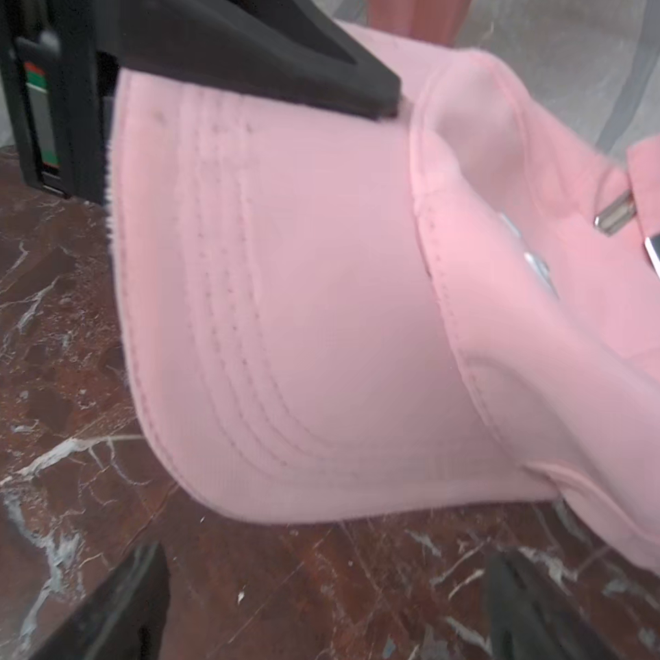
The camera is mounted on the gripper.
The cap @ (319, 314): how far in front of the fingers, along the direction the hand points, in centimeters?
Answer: 3.6
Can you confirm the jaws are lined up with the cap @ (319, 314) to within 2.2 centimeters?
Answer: no
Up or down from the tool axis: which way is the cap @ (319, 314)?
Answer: up
